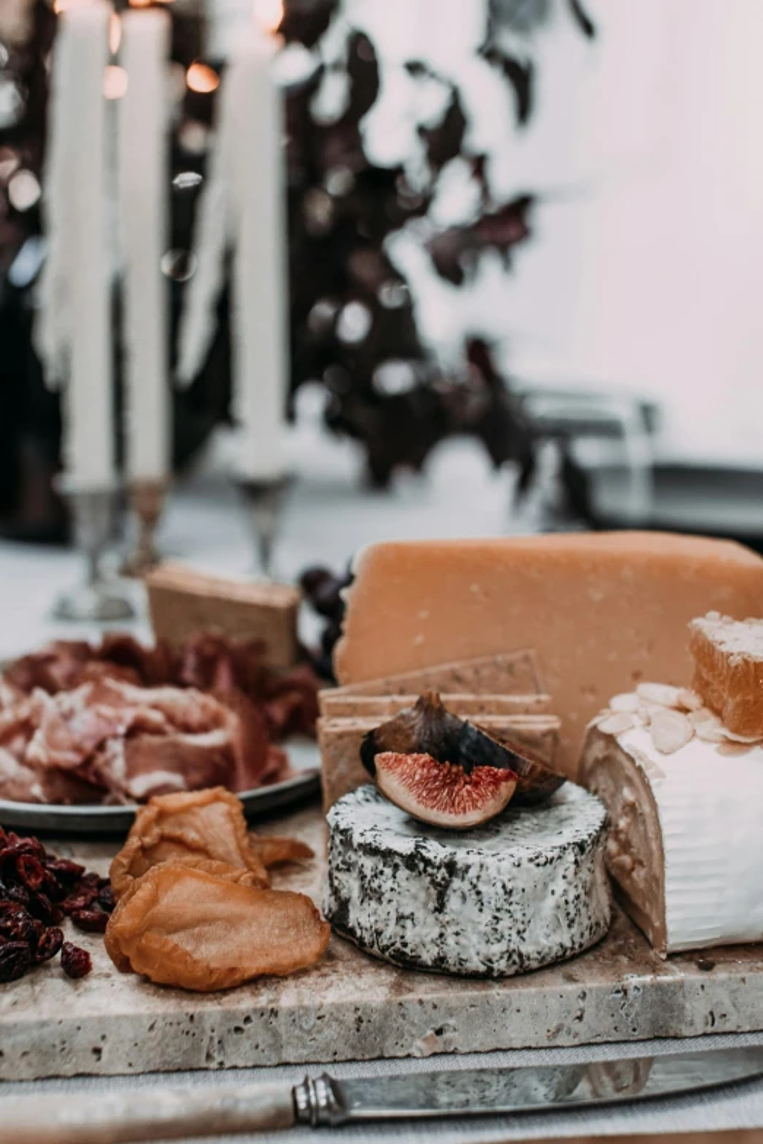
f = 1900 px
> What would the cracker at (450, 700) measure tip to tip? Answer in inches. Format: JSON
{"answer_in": 2.9}
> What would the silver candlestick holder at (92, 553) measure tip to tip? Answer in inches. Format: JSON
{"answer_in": 2.6}
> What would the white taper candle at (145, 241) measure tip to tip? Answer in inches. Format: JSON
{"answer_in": 9.0}
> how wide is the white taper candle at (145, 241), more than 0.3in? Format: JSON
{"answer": true}
